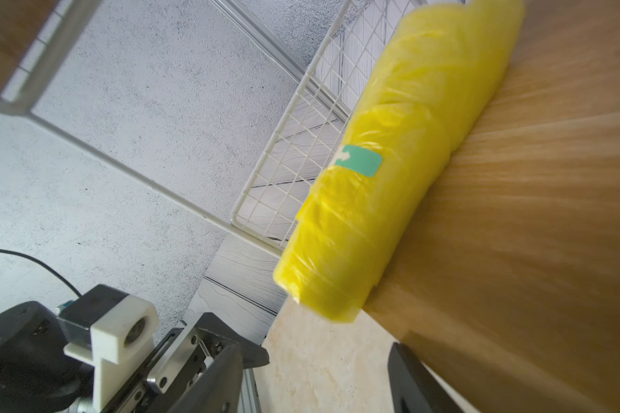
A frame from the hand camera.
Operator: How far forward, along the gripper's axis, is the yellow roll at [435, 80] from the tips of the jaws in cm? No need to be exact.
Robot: 5
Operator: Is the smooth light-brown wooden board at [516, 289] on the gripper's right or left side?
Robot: right
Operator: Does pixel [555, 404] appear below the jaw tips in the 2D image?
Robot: yes
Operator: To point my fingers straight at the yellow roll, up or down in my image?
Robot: up
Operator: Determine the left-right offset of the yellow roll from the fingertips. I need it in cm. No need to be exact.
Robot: right: 5
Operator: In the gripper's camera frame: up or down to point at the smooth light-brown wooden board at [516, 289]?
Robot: up
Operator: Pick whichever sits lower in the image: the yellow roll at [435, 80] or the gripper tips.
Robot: the gripper tips
